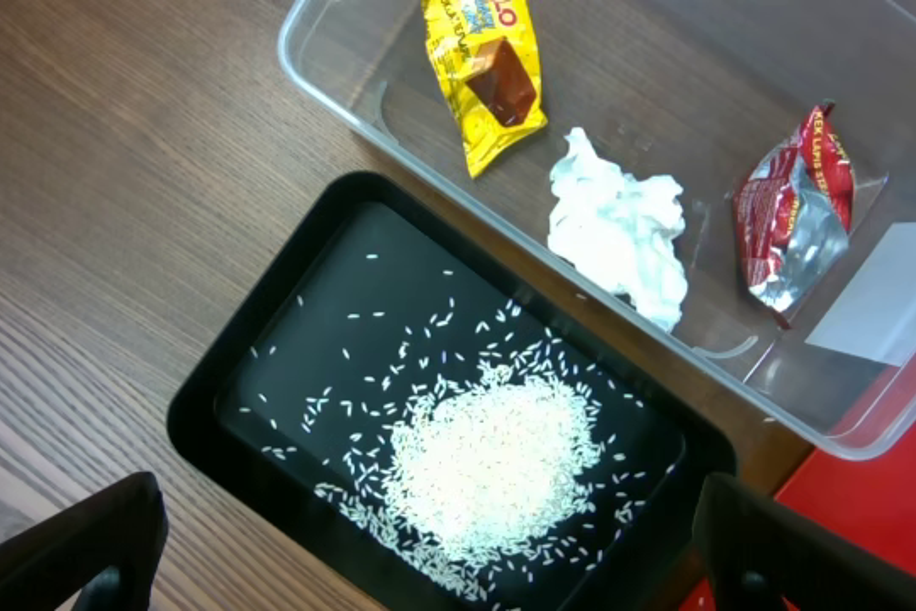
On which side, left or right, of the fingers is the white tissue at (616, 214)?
Right
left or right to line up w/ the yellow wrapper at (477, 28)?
Right
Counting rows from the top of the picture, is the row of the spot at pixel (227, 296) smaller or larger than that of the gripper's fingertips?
Smaller
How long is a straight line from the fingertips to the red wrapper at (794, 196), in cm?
27.3 cm
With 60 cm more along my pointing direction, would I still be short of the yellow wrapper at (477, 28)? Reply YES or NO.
NO
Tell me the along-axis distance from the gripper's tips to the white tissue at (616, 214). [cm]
21.7 cm
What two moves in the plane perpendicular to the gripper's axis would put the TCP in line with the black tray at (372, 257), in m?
Left 0.038 m; down 0.046 m
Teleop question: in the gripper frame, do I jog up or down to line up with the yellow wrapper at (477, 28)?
Up
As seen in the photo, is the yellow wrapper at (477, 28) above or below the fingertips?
Above
